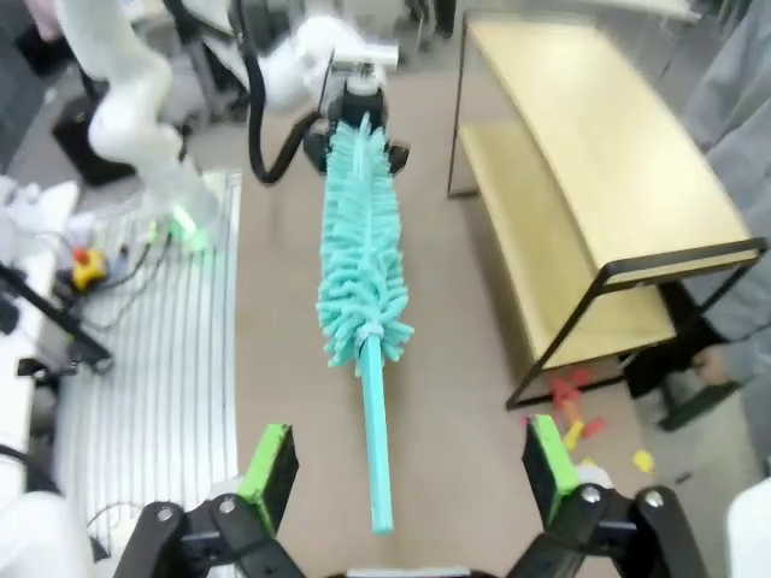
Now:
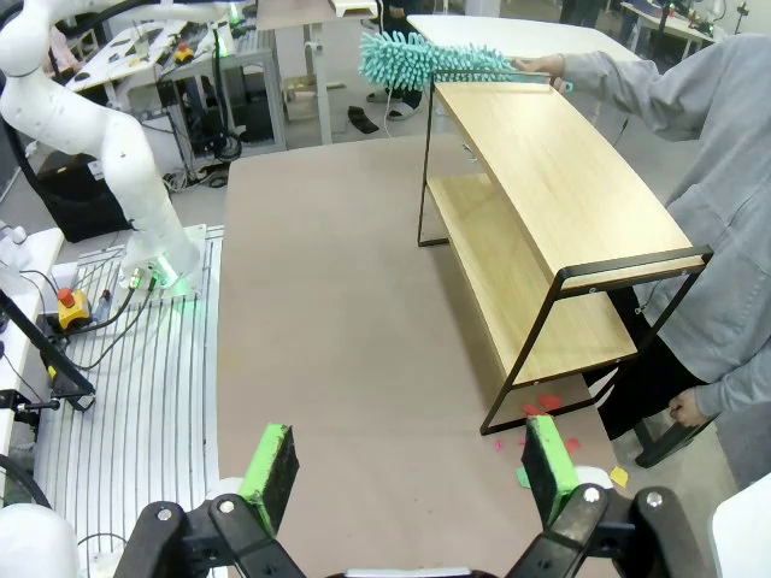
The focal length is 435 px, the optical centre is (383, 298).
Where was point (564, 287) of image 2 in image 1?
[609, 282]
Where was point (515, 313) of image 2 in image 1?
[548, 288]
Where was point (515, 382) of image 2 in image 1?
[544, 366]
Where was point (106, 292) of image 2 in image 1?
[124, 246]
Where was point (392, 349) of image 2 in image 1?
[417, 312]
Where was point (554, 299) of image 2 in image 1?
[596, 294]
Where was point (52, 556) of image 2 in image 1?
[67, 546]
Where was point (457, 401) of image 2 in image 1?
[483, 371]
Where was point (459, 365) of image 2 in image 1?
[488, 332]
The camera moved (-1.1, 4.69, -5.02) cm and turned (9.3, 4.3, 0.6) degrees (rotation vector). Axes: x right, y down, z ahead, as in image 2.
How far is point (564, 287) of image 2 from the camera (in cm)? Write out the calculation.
In image 1: (609, 282)
Lens distortion: too large to triangulate
Depth by eye ≈ 34.7 cm
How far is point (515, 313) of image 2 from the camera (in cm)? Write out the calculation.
In image 1: (548, 288)
Lens distortion: too large to triangulate
Depth by eye ≈ 55.8 cm
